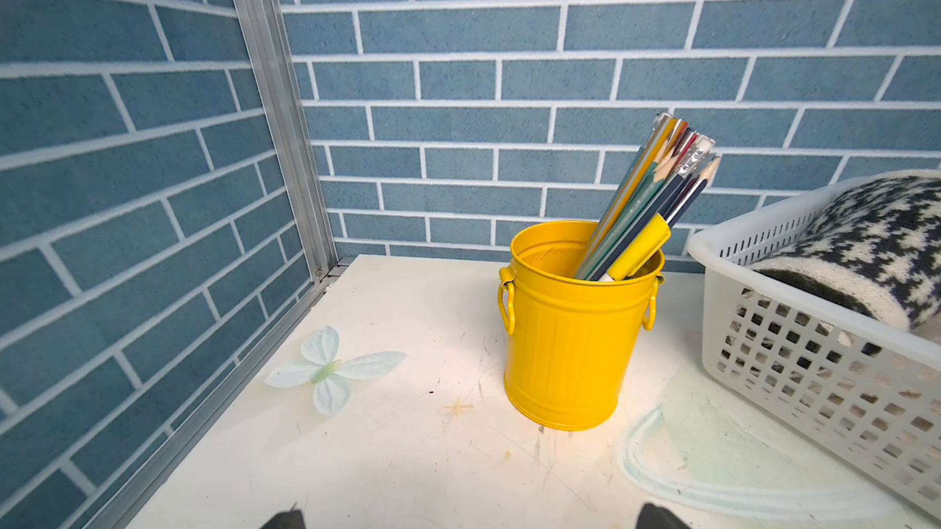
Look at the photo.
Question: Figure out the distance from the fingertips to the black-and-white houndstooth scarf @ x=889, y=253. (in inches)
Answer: Around 12.0 inches.

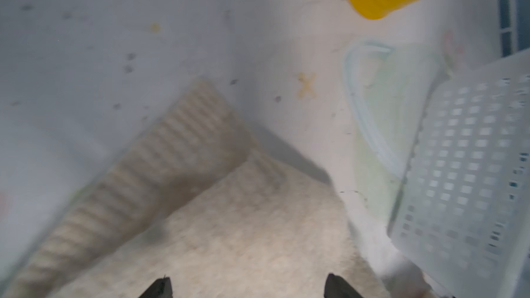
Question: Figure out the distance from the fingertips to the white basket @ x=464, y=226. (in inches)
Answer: Around 8.2 inches.

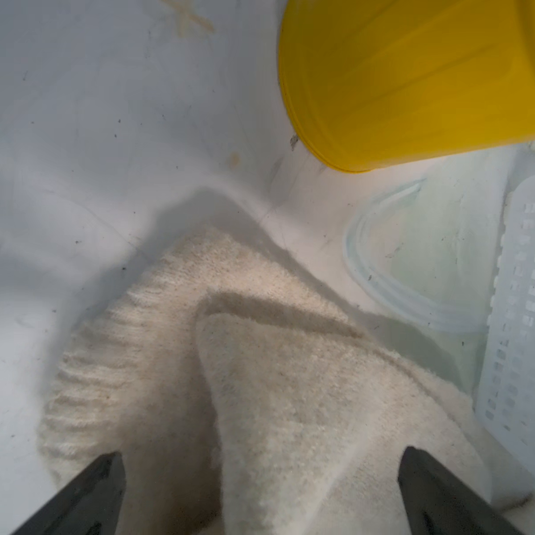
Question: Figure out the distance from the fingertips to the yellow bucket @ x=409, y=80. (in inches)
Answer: Around 4.6 inches.

